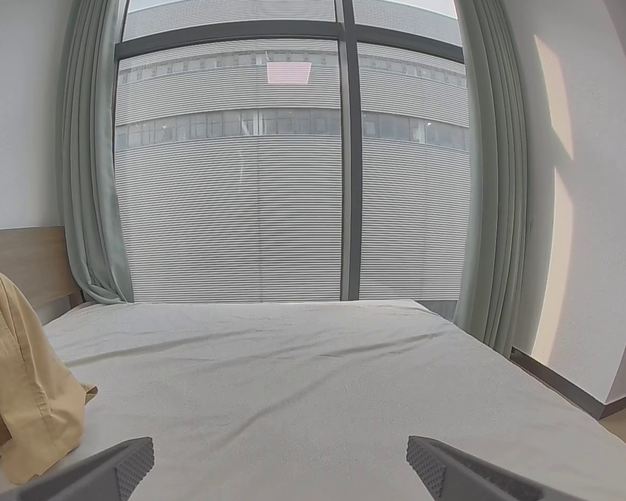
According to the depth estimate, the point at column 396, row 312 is one hundred twenty-eight centimetres from the camera.
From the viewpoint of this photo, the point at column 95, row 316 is one hundred six centimetres away.
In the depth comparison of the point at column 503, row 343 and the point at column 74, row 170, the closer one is the point at column 74, row 170.
